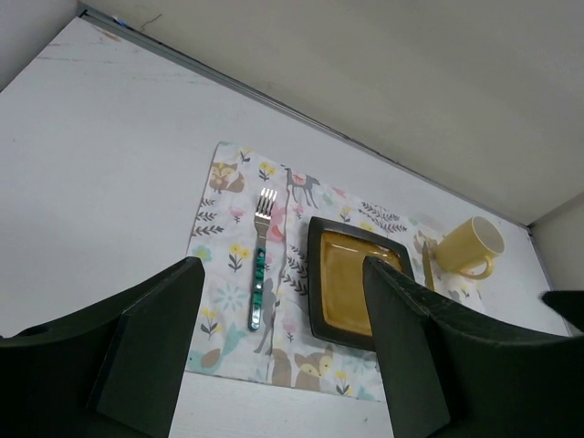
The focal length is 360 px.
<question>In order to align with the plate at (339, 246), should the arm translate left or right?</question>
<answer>Right.</answer>
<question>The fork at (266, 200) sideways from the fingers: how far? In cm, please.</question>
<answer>Left 4 centimetres.</answer>
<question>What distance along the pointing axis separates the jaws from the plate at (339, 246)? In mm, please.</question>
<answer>247 millimetres.</answer>
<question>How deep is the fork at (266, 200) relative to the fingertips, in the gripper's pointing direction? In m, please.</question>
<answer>0.29 metres.</answer>
